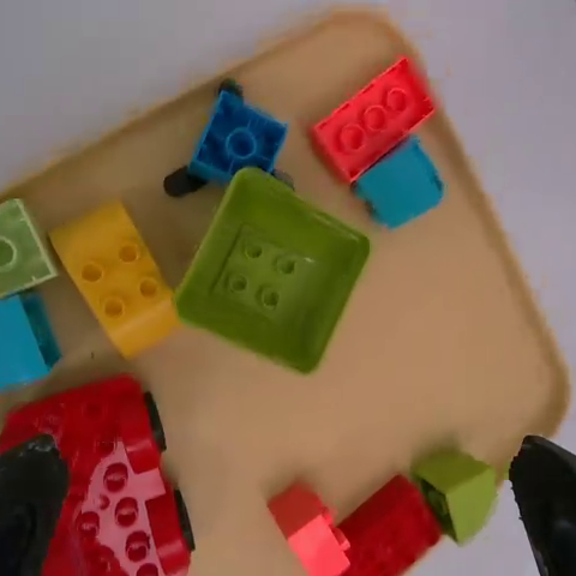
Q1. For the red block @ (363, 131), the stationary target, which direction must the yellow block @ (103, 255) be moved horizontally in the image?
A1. Right

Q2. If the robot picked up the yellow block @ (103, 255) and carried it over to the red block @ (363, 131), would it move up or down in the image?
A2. Up

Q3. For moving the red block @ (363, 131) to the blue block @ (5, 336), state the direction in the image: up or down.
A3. Down

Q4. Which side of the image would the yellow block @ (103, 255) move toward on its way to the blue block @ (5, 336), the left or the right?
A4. Left

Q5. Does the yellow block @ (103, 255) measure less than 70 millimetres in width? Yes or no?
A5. Yes

